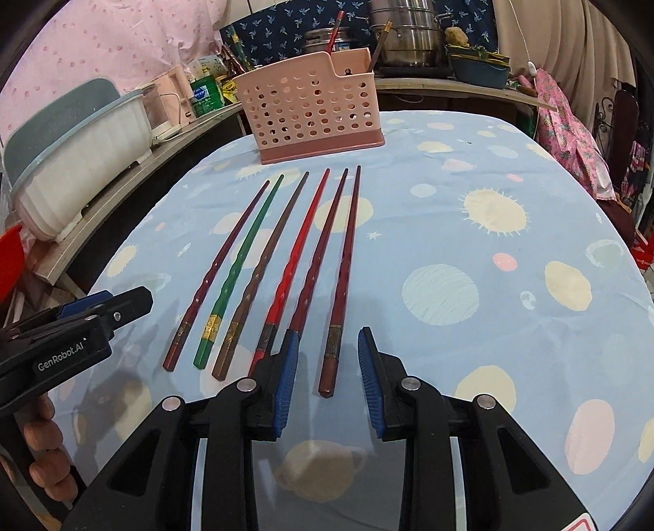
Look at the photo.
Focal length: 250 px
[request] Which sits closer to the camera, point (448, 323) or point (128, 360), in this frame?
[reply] Point (448, 323).
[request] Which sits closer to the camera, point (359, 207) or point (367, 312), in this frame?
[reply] Point (367, 312).
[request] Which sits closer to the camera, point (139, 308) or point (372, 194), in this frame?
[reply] Point (139, 308).
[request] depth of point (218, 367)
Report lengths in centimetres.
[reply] 14.0 cm.
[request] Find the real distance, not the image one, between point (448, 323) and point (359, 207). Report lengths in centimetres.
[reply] 13.0 cm.
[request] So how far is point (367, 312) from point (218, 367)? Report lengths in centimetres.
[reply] 9.9 cm.
